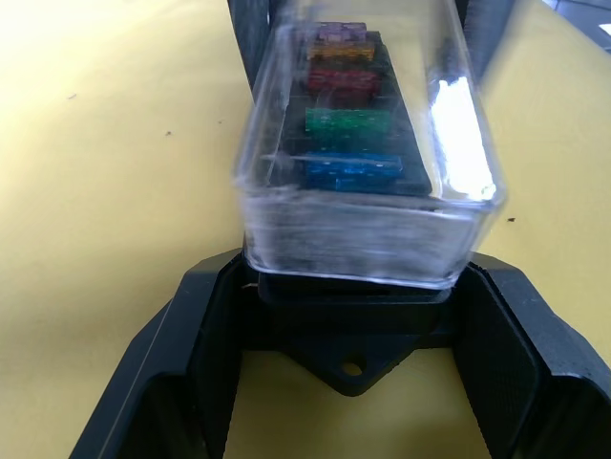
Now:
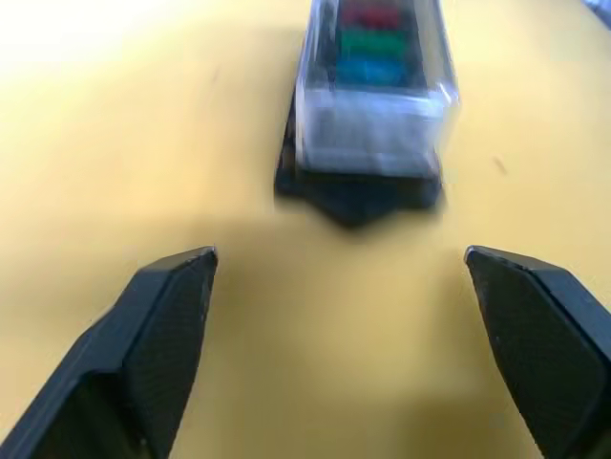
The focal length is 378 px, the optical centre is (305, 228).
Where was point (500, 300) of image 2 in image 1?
on the gripper
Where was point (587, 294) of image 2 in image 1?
on the gripper
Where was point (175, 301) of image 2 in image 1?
on the gripper
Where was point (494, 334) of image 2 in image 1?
on the gripper
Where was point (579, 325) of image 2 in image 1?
on the gripper
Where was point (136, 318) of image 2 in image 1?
on the gripper
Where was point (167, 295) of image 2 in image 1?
on the gripper
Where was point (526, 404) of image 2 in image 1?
on the gripper
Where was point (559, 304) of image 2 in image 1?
on the gripper
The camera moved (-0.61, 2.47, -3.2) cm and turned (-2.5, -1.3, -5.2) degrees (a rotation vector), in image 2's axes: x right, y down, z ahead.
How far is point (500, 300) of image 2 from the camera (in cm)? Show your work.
Same point in image 1: it moves with the camera, so can't triangulate
Estimated depth ~ 8.4 cm
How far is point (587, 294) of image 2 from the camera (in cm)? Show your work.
Same point in image 1: it moves with the camera, so can't triangulate
Estimated depth ~ 6.7 cm
